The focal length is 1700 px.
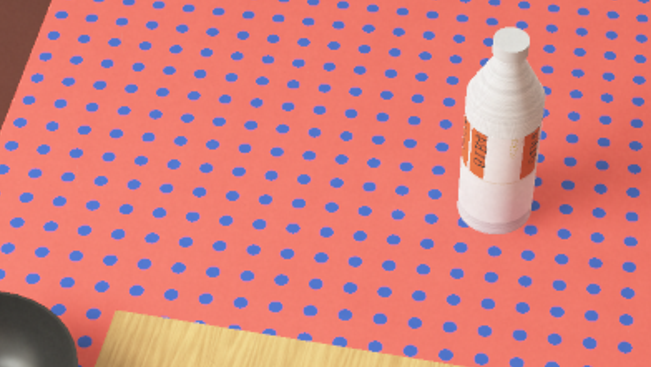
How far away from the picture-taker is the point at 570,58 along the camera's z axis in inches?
65.70

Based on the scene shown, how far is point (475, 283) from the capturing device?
58.13 inches

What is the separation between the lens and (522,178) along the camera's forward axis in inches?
57.77

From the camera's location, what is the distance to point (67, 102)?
1.629 m

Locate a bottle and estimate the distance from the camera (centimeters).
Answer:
[500, 138], 142.5 centimeters

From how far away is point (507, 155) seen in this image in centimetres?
143.9

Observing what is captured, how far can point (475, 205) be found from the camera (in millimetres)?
1496

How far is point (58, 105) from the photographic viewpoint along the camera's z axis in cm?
162.6
